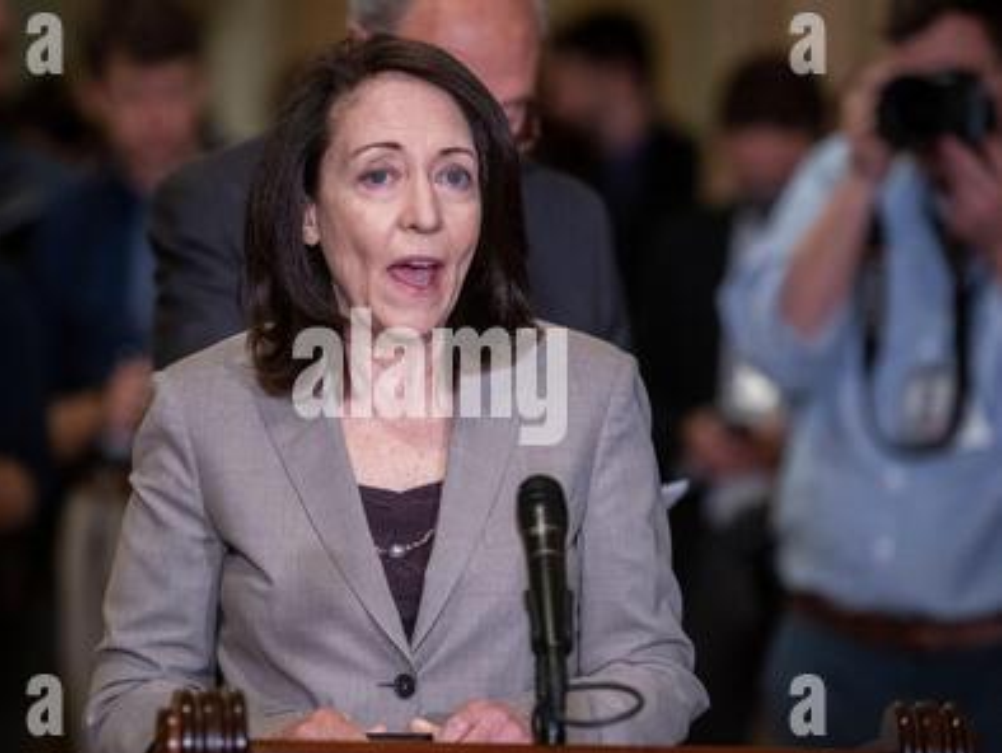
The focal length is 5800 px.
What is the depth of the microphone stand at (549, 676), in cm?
494.9
